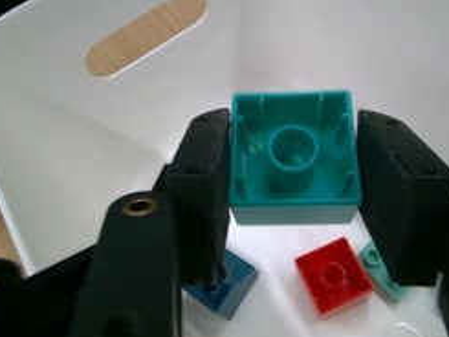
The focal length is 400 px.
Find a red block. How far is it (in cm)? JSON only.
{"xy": [332, 273], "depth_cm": 21.6}
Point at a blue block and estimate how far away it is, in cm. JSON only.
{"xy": [229, 286], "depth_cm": 21.6}
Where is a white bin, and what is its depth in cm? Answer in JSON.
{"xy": [444, 59], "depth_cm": 19.0}
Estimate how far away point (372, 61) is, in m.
0.230
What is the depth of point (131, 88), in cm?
25.1
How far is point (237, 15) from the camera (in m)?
0.272
